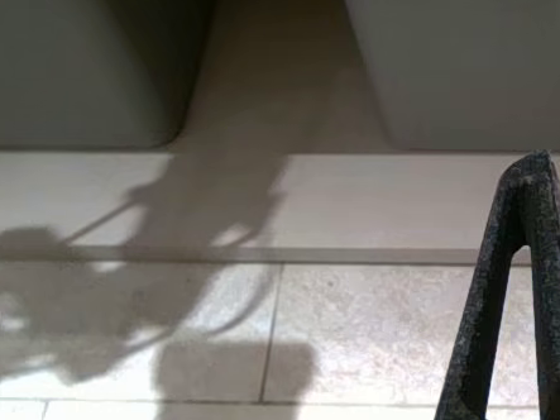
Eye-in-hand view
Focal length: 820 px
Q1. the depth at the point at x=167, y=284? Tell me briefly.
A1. The camera is 887 mm from the point at x=167, y=284.

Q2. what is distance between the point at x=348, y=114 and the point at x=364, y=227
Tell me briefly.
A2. roughly 138 mm

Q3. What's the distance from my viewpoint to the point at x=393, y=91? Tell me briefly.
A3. 756 mm from the camera.

